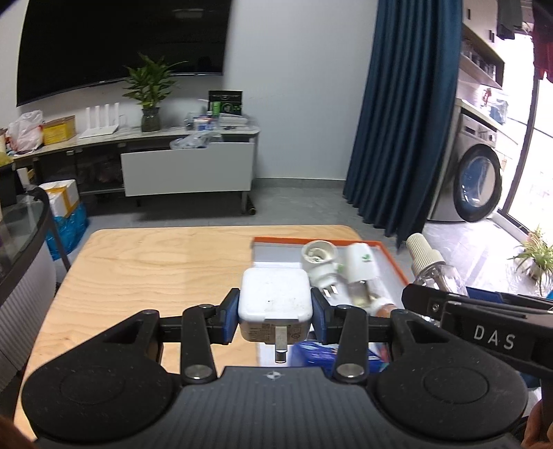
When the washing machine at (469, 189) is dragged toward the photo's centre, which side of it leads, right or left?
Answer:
Left.
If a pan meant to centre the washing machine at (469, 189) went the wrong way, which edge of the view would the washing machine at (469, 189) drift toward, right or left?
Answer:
Right.
